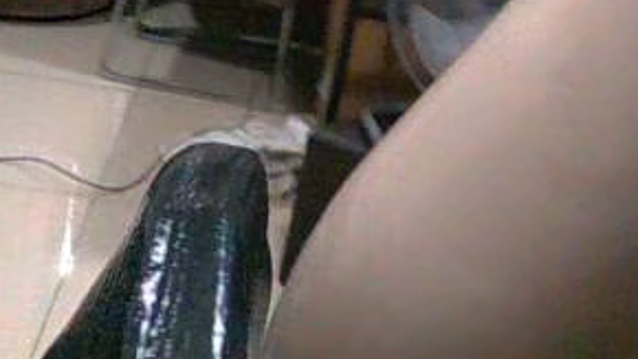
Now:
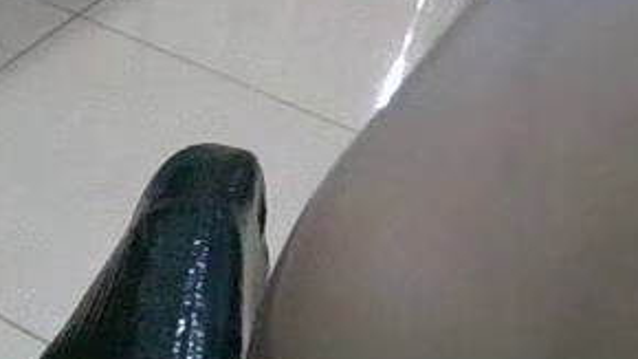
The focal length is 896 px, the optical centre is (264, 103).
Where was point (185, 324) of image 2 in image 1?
on the gripper
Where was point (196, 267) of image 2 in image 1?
on the gripper
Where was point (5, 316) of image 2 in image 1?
out of view
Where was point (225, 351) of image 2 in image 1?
on the gripper
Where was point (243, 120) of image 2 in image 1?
out of view
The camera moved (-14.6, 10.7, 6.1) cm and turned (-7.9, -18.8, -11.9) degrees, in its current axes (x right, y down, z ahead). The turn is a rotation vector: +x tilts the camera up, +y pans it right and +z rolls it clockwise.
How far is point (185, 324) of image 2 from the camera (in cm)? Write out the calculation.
In image 1: it moves with the camera, so can't triangulate
Depth by eye ≈ 6.0 cm
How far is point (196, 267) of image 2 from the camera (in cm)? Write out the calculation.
In image 1: it moves with the camera, so can't triangulate
Depth by eye ≈ 6.6 cm
